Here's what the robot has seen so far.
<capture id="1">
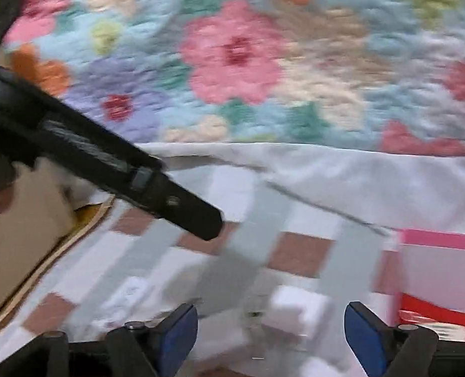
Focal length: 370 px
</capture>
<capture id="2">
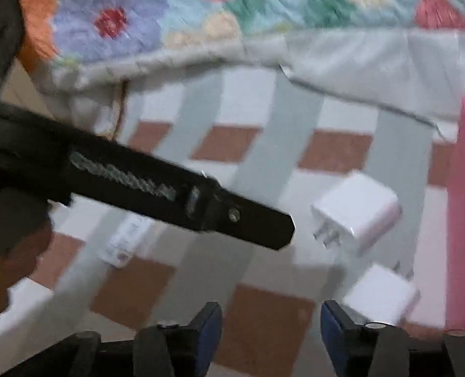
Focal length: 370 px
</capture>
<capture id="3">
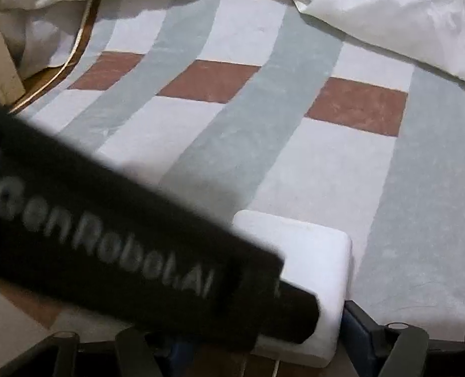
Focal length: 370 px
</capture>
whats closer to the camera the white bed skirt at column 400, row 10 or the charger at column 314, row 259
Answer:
The charger
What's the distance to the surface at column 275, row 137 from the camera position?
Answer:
Approx. 0.252 meters
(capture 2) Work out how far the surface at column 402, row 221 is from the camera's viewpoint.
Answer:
Approx. 0.296 meters
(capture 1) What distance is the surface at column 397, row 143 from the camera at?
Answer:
Approx. 0.387 meters
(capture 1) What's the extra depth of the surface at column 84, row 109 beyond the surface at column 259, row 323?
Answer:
Approx. 0.197 meters
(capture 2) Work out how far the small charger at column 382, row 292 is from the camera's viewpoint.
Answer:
Approx. 0.236 meters
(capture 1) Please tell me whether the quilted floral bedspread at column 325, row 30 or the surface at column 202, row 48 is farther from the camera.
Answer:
The surface at column 202, row 48
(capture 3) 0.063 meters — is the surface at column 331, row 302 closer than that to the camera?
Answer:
No
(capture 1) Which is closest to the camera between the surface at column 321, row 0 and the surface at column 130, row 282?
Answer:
The surface at column 321, row 0
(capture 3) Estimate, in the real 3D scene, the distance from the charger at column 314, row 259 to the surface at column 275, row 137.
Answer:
Approx. 0.138 meters
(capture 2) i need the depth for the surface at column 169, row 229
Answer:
Approx. 0.375 meters
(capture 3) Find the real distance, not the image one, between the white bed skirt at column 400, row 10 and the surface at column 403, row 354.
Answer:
Approx. 0.289 meters
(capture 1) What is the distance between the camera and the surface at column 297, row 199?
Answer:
Approx. 0.510 meters
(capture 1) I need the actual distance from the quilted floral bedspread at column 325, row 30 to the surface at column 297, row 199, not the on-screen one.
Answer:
Approx. 0.233 meters
